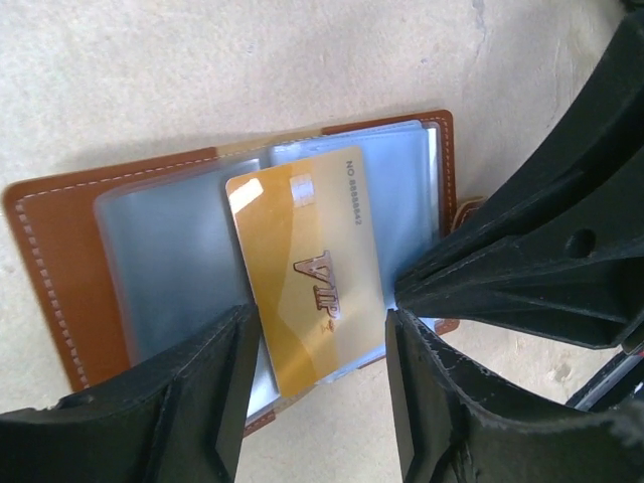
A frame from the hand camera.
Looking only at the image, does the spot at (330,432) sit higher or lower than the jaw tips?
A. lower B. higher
A
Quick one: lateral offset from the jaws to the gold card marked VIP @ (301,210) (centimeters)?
left by 0.7 cm
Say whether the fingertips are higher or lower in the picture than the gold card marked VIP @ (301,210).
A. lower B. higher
A
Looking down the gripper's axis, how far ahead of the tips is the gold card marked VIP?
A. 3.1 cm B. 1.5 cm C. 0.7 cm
A
